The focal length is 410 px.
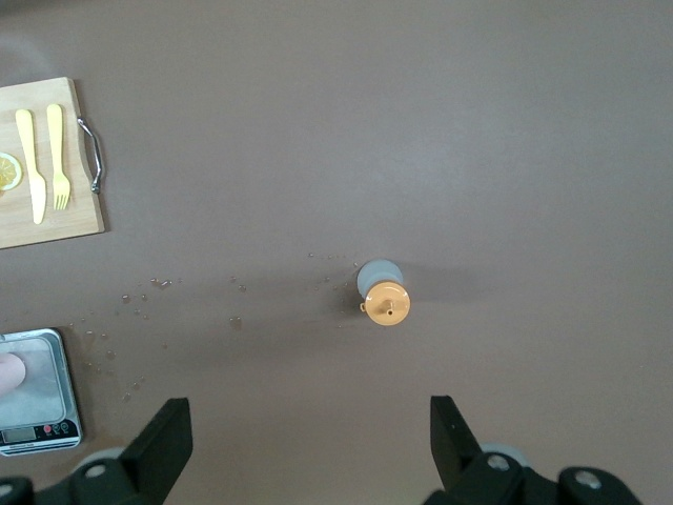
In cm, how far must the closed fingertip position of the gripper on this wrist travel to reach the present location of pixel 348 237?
48.0

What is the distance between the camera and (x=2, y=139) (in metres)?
0.625

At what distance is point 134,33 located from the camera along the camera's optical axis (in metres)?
0.619

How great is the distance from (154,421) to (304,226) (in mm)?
513

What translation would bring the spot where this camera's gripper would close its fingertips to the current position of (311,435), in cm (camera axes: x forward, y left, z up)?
(50.7, 3.4, -23.9)

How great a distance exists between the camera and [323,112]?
0.618 m

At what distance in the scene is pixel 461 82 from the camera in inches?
23.80

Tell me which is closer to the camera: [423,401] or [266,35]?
[266,35]

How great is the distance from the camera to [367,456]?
67.0 centimetres

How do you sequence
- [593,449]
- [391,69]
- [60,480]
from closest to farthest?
1. [391,69]
2. [593,449]
3. [60,480]

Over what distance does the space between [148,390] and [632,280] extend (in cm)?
79.4

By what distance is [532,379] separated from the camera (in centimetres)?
64.4

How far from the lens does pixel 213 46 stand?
2.020 ft

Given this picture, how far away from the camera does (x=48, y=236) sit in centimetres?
64.0

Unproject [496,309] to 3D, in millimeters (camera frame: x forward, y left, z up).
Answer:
(636, -247, -87)

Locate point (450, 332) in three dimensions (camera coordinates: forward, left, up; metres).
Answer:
(0.643, -0.176, -0.125)

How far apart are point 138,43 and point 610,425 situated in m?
0.955

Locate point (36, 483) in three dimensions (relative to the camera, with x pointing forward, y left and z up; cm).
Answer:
(70.1, 52.5, -39.7)

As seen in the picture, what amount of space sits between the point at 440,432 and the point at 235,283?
0.552 meters

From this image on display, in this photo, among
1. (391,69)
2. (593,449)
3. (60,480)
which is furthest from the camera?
(60,480)

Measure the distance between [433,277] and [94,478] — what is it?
0.575 m

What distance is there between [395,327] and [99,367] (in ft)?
1.631

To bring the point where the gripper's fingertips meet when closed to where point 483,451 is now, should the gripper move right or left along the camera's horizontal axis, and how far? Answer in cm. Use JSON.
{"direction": "right", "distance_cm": 5.2}

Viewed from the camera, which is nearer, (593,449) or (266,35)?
(266,35)

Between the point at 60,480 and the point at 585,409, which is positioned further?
the point at 60,480

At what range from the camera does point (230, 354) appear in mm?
662

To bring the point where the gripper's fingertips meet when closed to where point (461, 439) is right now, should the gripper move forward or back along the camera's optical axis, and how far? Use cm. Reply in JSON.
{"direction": "back", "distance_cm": 4.5}
